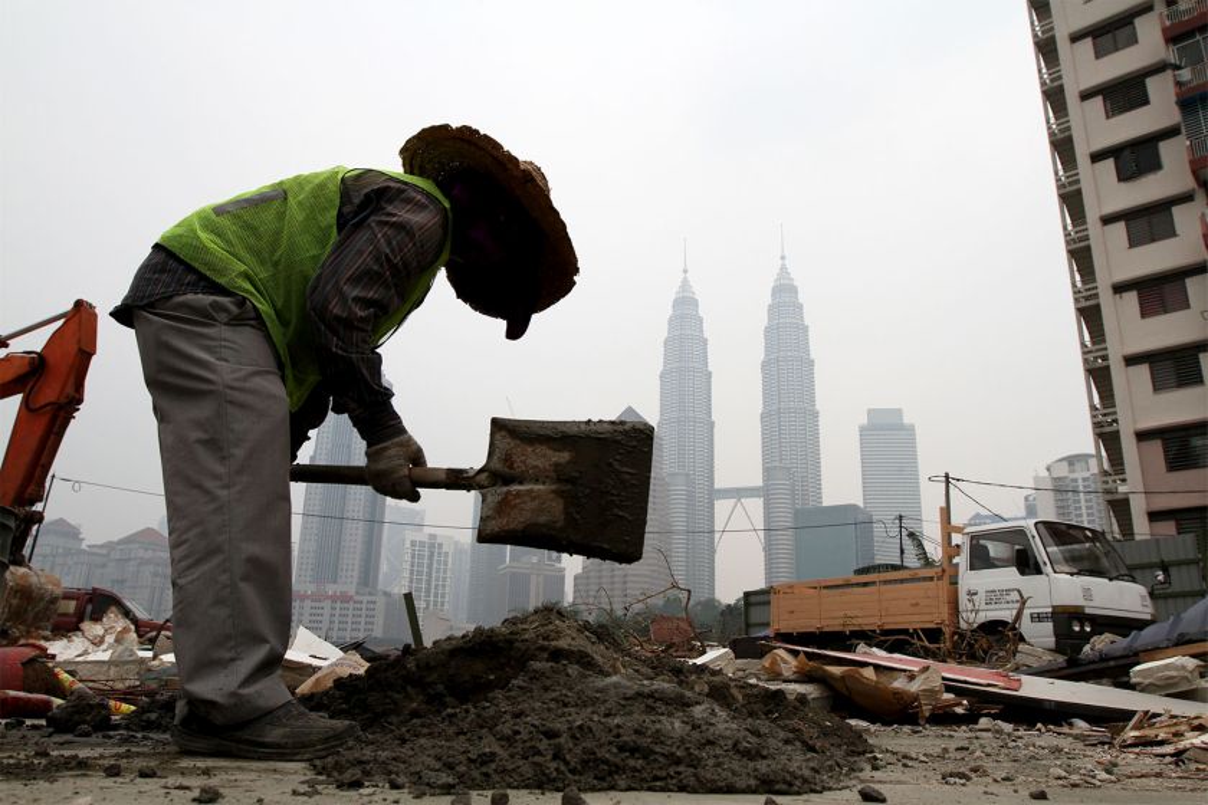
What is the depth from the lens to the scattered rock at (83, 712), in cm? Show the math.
Edge pixels: (45, 718), (111, 712)
Real size across the line of sight: about 22.8 cm
Apparent size = sqrt((111 - 45)^2 + (718 - 712)^2) = 66 px
Focal length: about 800 px
Depth = focal length * real size / apparent size = 800 * 22.8 / 66 = 276.4 cm
